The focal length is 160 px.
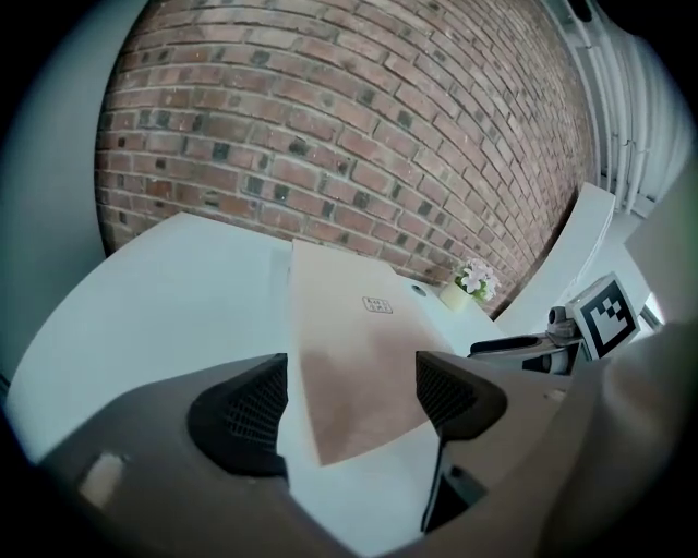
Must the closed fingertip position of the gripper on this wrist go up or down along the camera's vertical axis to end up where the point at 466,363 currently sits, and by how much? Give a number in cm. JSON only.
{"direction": "up", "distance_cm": 1.7}

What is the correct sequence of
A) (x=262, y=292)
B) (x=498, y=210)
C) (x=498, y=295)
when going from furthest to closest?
1. (x=498, y=295)
2. (x=498, y=210)
3. (x=262, y=292)

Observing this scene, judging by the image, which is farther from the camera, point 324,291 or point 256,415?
point 324,291

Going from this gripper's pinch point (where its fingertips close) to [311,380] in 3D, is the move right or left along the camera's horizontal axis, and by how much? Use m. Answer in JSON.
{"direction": "left", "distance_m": 0.041}

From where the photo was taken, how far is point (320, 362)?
14.1cm

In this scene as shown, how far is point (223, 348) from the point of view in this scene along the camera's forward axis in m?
0.152

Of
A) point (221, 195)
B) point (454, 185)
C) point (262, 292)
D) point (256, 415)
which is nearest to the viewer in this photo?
point (256, 415)

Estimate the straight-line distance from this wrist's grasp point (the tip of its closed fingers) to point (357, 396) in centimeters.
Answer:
5.7

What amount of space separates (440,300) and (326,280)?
46.0 cm

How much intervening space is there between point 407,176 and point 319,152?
0.229m

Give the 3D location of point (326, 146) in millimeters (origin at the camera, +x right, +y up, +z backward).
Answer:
(-53, 286, -308)

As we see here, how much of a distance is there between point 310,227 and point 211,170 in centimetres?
28.2

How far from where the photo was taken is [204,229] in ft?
0.956

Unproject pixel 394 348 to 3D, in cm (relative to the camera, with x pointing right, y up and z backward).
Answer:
(5.4, -9.0, -18.9)

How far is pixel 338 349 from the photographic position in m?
0.160

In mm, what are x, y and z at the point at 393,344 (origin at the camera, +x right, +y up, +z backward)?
(53, -87, -193)

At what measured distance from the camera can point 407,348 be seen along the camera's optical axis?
0.197 meters

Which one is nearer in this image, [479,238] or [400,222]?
[400,222]

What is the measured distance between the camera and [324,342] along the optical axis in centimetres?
16.0

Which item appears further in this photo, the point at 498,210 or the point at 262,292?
the point at 498,210

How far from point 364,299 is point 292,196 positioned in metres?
0.297

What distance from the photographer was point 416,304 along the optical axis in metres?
0.300

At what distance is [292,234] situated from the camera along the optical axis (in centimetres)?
41.3

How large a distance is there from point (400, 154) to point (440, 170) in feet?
0.432

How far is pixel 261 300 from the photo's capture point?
0.772ft

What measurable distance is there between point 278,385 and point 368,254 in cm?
45.6

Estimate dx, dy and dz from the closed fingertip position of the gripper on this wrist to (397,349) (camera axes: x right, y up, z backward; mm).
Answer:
(51, -39, -80)
